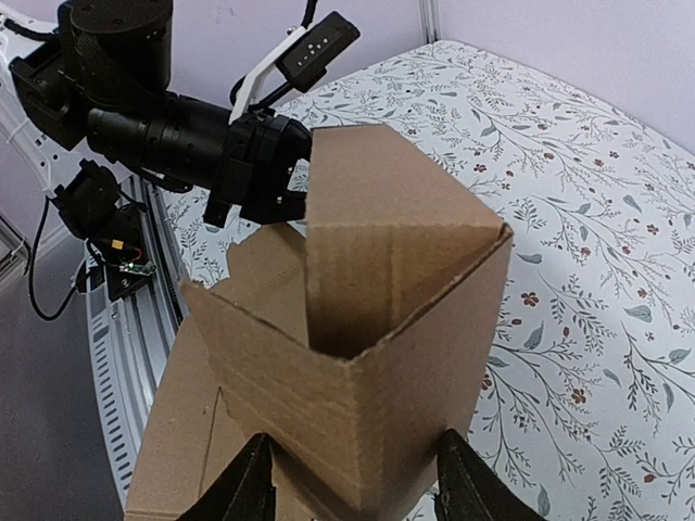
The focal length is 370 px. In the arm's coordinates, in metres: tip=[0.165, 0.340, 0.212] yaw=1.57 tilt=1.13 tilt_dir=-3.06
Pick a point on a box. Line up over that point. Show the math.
Box: at (345, 337)
Going straight down, the gripper lands at: (353, 449)
Offset right in the image ≈ 0.004 m
Offset up in the image ≈ 0.022 m
Image right, in the arm's axes = (cos(yaw), sin(yaw)) = (cos(1.57), sin(1.57)) = (0.001, 1.000)
Image up, in the arm's axes = (-sin(yaw), cos(yaw)) = (-1.000, 0.001)
Move = offset right * image right + offset up * image up = 0.004 * (0.001, 1.000) + 0.022 * (-1.000, 0.001) = (-0.022, 0.004) m
New position = tip + move = (0.165, 0.340) + (-0.022, 0.004) = (0.143, 0.344) m
Length of the move = sqrt((-0.022)^2 + 0.004^2) = 0.022 m
Lined up before the move (within 0.02 m)? 0.022 >= 0.02, so no
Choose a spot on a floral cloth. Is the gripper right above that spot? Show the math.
Floral cloth: at (582, 422)
Going straight down, the gripper lands at: (353, 449)
Offset right in the image ≈ 0.153 m
Offset up in the image ≈ 0.029 m
Image right, in the arm's axes = (cos(yaw), sin(yaw)) = (cos(1.57), sin(1.57)) = (0.001, 1.000)
Image up, in the arm's axes = (-sin(yaw), cos(yaw)) = (-1.000, 0.001)
Move = offset right * image right + offset up * image up = 0.153 * (0.001, 1.000) + 0.029 * (-1.000, 0.001) = (-0.029, 0.153) m
New position = tip + move = (0.165, 0.340) + (-0.029, 0.153) = (0.136, 0.493) m
Length of the move = sqrt((-0.029)^2 + 0.153^2) = 0.156 m
Lined up (within 0.02 m)? 0.156 >= 0.02, so no
